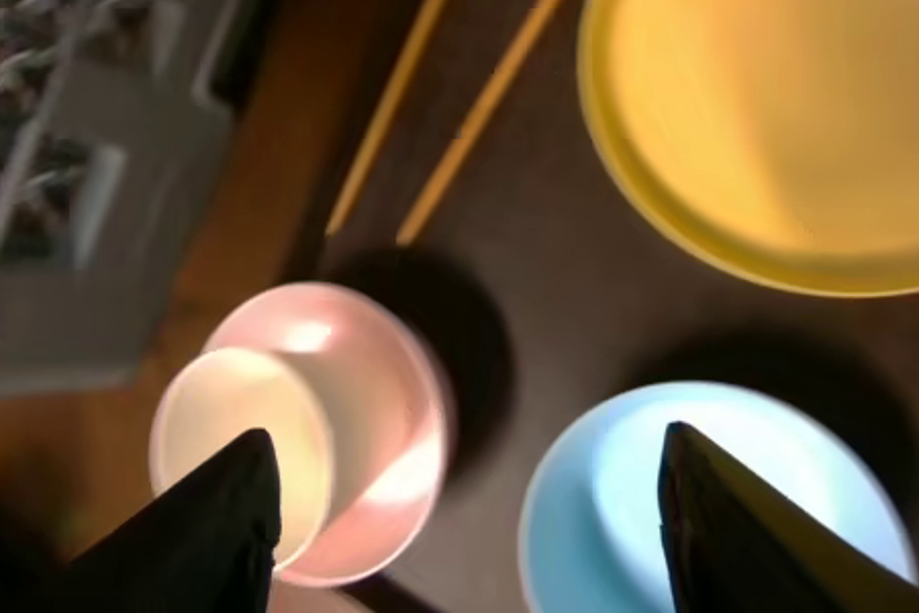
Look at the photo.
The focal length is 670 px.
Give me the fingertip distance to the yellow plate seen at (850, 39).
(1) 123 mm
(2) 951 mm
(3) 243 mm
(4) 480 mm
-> (3)
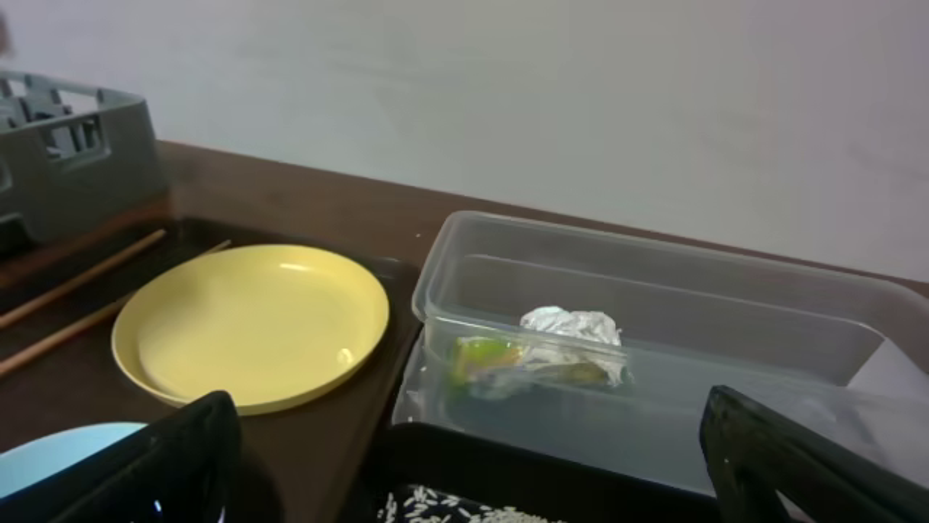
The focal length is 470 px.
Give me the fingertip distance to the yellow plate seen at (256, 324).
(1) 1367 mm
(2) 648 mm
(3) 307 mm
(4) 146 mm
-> (3)
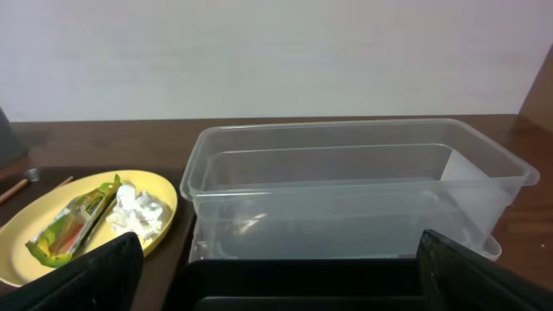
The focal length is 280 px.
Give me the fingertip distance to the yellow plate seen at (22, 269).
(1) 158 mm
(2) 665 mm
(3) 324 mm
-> (3)
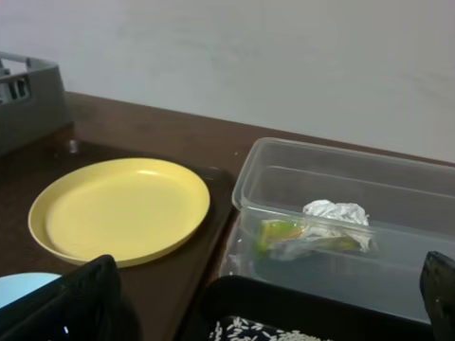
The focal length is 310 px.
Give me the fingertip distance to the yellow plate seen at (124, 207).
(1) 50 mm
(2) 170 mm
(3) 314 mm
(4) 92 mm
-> (3)
